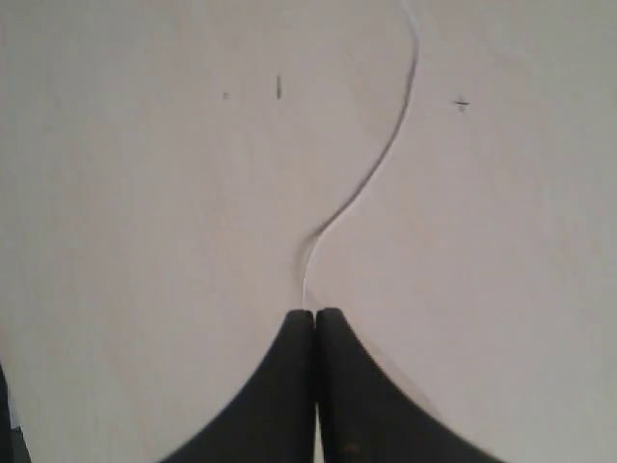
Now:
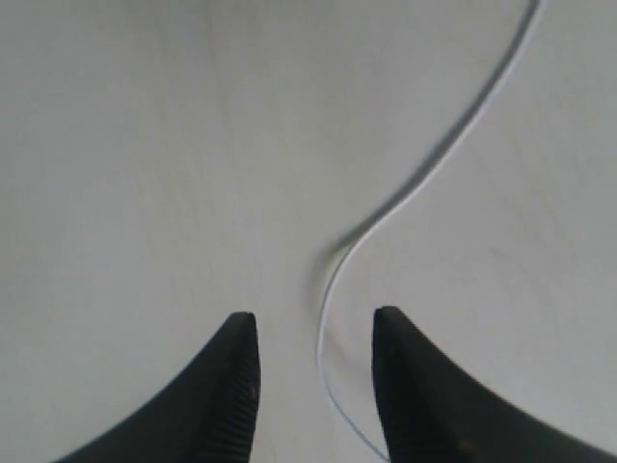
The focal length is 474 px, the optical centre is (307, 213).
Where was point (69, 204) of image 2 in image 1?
[148, 217]
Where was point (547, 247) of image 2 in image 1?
[427, 239]
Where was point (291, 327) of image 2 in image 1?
[286, 293]
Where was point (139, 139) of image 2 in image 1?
[200, 178]
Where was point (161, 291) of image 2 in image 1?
[203, 273]
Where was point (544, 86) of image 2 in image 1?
[420, 156]
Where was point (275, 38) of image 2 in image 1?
[285, 126]
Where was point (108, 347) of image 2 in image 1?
[160, 315]
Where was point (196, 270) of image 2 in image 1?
[228, 258]
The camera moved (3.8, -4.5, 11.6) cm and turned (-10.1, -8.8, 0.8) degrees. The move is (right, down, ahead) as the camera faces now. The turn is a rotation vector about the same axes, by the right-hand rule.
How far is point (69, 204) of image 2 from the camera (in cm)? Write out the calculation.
In image 1: (148, 217)
Lens distortion: small
With the camera's turn undone = (148, 217) rotated by (10.1, 8.8, -0.8) degrees = (224, 136)
Parallax in x = 224 - 69 = 155 px
Pixels from centre = 224 - 307 = -83 px
Depth = (focal length * move right - pixels from centre * move ahead) / parallax = (474 * 3.8 - (-83) * 11.6) / 155 = (1801.2 - (-962.8)) / 155 = 2764 / 155 = 17.8 cm
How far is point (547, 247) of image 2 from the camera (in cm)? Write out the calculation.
In image 1: (427, 239)
Lens distortion: small
With the camera's turn undone = (427, 239) rotated by (10.1, 8.8, -0.8) degrees = (509, 152)
Parallax in y = 152 - 247 = -95 px
Pixels from centre = 152 - 213 = -61 px
Depth = (focal length * move down - pixels from centre * move ahead) / parallax = (474 * (-4.5) - (-61) * 11.6) / (-95) = (-2133 - (-707.6)) / (-95) = -1425.4 / (-95) = 15.0 cm
